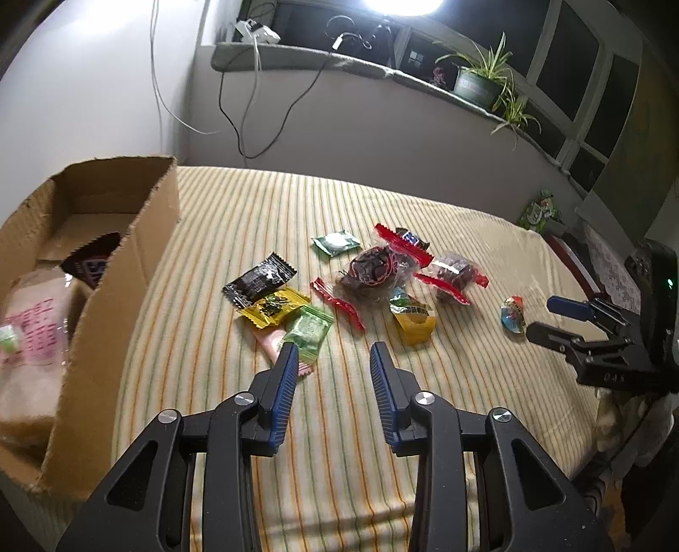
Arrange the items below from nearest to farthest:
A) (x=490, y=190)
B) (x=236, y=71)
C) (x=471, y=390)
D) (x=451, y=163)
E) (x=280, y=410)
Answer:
1. (x=280, y=410)
2. (x=471, y=390)
3. (x=236, y=71)
4. (x=451, y=163)
5. (x=490, y=190)

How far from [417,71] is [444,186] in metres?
0.857

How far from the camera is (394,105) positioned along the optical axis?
1.762 ft

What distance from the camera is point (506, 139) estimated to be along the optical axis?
23.66 inches

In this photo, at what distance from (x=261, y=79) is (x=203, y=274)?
53.9 centimetres

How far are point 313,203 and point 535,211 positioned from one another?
3.155ft

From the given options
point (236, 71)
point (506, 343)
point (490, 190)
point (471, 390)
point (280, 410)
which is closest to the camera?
point (280, 410)

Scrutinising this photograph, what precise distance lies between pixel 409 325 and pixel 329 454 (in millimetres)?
106

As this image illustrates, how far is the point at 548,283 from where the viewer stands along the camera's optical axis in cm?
32.2

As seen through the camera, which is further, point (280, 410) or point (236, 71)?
point (236, 71)

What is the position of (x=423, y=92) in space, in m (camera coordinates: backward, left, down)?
(-0.511, -0.228, -0.484)

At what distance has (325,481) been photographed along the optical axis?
109 mm

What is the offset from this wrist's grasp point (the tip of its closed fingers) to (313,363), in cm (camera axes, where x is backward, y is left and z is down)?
(-2.6, 1.3, 1.6)

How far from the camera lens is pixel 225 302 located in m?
0.174

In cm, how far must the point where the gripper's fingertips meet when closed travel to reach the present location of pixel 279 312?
5.6

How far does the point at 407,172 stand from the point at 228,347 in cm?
69.9

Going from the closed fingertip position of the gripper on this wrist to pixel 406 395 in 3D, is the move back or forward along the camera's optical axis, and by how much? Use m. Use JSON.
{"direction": "back", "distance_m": 0.052}

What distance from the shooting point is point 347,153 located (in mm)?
629

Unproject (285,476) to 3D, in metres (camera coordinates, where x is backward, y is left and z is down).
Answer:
(-0.106, 0.025, 0.101)

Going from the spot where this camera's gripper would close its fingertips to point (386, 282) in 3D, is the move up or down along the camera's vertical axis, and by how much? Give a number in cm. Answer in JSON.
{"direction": "up", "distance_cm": 3.5}

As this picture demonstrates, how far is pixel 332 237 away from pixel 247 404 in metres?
0.190

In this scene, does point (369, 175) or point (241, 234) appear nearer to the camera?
point (241, 234)

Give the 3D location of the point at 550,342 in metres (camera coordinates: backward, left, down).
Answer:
(-0.151, -0.172, 0.048)

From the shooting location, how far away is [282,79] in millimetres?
461

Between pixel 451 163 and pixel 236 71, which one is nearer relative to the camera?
pixel 236 71

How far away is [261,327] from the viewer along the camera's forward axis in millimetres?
157

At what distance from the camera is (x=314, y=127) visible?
0.566 metres
